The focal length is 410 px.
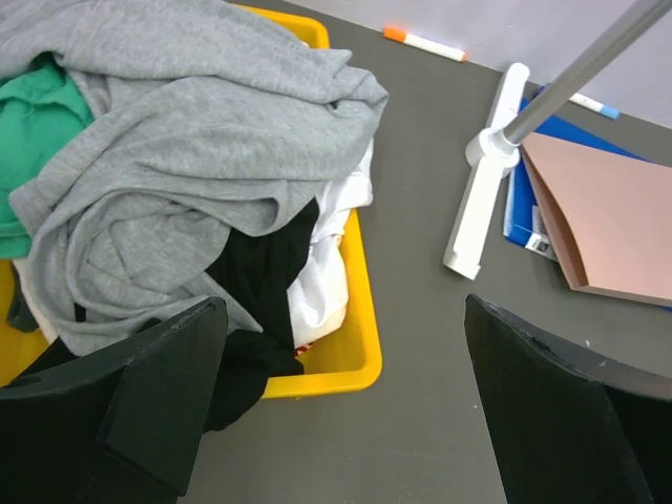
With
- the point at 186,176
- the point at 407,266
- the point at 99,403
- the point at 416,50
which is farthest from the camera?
the point at 416,50

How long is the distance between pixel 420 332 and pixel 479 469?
0.117m

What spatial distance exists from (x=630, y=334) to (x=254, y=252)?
413mm

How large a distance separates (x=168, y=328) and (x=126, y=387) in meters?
0.028

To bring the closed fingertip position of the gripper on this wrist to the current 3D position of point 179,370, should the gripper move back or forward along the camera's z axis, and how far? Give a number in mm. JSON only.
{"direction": "back", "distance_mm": 41}

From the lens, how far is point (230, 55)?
28.3cm

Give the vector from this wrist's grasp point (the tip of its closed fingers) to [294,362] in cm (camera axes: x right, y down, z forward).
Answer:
(-3.2, 5.3, 12.1)

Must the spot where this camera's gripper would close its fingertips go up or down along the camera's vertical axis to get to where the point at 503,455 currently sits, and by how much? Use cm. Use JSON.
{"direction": "down", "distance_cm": 3.7}

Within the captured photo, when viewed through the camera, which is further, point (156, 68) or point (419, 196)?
point (419, 196)

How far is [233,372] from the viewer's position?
0.242m

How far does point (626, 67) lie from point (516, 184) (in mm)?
293

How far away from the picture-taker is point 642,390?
0.065m

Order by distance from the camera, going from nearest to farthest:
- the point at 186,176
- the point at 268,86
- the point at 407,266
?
1. the point at 186,176
2. the point at 268,86
3. the point at 407,266

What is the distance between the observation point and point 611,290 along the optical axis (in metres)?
0.397

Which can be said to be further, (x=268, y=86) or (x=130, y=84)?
(x=268, y=86)

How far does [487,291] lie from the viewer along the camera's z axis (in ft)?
1.338

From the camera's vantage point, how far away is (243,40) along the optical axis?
30.6 cm

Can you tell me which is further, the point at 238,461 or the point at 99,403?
the point at 238,461

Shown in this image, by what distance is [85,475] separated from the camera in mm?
71

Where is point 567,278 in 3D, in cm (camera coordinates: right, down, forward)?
(22.9, 2.6, 41.2)

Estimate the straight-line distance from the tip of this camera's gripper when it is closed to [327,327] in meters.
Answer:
0.148

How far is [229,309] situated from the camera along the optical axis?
26.5 centimetres

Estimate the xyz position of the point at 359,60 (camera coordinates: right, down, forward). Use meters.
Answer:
(0.023, -0.244, 0.517)

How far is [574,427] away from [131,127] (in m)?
0.247

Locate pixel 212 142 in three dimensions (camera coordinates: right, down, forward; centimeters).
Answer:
(-7.4, -6.3, 23.4)

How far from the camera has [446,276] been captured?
0.402 meters

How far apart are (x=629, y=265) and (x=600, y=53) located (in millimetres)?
214
